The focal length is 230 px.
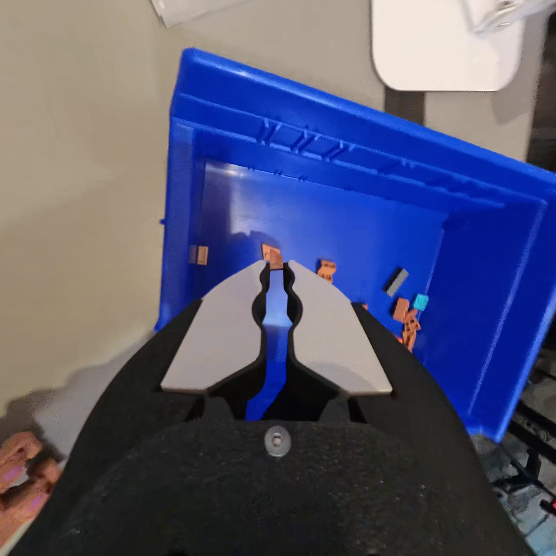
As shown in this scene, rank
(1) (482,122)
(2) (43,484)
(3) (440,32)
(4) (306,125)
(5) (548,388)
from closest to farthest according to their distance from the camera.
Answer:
(4) (306,125) < (2) (43,484) < (3) (440,32) < (1) (482,122) < (5) (548,388)

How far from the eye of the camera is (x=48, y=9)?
150 millimetres

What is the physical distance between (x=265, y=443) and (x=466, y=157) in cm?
18.2

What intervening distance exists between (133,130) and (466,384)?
0.370m

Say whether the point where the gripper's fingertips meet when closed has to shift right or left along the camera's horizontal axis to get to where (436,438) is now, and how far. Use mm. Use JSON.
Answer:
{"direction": "right", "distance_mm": 37}

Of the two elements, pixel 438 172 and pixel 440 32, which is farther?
pixel 440 32

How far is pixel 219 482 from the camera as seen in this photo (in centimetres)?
4.4

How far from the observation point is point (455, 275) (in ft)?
0.815

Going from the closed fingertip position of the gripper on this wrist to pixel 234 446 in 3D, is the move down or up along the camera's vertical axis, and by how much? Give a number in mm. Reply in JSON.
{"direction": "down", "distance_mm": 44}

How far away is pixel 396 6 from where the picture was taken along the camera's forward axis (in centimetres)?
19.9

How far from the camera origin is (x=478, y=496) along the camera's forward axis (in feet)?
0.152

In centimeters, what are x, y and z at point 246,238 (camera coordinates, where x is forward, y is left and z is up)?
(21.2, 2.8, 3.6)

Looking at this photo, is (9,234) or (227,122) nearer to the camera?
(227,122)

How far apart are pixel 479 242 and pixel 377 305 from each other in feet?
0.370

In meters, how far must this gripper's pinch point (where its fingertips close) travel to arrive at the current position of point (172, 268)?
0.071

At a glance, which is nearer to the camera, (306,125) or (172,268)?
(306,125)

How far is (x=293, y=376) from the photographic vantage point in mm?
74

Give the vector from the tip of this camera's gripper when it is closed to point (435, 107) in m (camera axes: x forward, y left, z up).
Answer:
(0.088, -0.157, 0.161)

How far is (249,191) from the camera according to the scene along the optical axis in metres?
0.204

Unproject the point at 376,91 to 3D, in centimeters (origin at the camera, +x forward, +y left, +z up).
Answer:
(21.4, -9.0, 17.2)

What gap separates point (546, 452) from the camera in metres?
1.463

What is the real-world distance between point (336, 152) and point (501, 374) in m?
0.239

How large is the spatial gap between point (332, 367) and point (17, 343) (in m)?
0.254

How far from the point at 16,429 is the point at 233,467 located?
0.282m

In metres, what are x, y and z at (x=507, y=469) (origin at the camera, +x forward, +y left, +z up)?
(1.956, -1.922, -1.606)

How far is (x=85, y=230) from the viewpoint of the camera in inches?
7.15

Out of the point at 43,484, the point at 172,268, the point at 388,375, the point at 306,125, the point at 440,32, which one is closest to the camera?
the point at 388,375
